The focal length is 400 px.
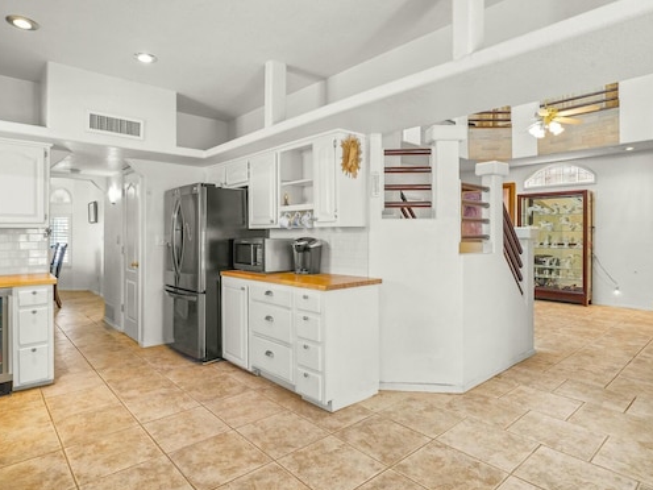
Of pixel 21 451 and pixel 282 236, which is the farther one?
pixel 282 236

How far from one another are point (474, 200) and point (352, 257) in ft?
4.39

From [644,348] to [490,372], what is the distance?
2.36 meters

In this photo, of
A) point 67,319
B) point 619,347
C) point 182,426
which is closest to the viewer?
point 182,426

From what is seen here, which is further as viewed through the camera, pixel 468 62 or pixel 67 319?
pixel 67 319

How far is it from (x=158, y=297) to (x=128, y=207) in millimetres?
1303

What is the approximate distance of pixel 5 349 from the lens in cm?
317

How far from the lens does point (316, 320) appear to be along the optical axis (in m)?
3.07

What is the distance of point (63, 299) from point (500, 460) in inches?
316

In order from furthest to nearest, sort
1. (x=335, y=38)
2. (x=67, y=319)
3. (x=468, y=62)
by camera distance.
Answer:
(x=67, y=319)
(x=335, y=38)
(x=468, y=62)

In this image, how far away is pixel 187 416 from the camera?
287 cm

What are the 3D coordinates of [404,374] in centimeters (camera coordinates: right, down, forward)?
(66, 111, 352)

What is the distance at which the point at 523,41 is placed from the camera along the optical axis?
2.08 m

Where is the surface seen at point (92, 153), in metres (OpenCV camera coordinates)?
(-2.57, -1.00, 4.21)

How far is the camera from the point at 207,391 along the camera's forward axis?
3.34m

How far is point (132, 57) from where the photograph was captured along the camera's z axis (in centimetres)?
346

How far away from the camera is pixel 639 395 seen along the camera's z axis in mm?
3502

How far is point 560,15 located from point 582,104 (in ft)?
19.1

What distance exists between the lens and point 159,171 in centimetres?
476

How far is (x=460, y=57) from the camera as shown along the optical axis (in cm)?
231

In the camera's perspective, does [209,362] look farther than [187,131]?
No

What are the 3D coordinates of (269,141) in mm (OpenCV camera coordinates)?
(-566, -1006, 3856)

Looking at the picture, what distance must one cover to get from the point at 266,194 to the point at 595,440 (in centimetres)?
324
